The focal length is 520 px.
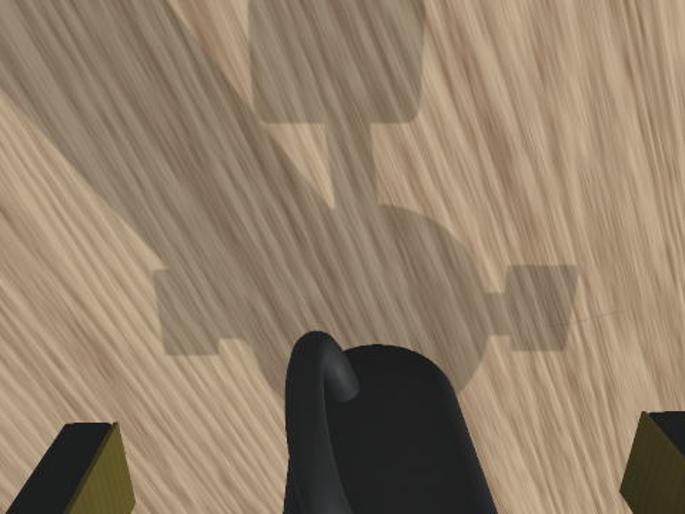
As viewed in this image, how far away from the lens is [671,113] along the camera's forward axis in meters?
0.17

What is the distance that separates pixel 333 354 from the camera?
16.7cm

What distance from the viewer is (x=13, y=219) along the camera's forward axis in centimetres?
18.5

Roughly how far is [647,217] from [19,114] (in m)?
0.22

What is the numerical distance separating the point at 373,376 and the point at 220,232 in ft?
0.25

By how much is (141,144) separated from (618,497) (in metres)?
0.25

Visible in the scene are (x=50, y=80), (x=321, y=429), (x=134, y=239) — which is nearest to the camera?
(x=321, y=429)

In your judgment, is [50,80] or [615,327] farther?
[615,327]

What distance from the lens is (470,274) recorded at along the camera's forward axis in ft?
0.64

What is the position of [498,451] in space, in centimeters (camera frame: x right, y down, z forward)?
(6.8, 8.5, 22.7)

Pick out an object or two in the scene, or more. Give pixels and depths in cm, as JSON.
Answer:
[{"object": "mug", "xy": [376, 434], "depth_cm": 15.8}]

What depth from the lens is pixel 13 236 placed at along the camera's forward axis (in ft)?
0.61

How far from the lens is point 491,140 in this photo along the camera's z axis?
6.99 inches

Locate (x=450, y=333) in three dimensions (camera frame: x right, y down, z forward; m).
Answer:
(0.042, 0.030, 0.205)

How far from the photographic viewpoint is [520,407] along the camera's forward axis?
0.717 ft

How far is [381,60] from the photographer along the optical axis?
168mm

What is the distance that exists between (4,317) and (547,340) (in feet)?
0.69

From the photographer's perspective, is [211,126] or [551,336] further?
[551,336]
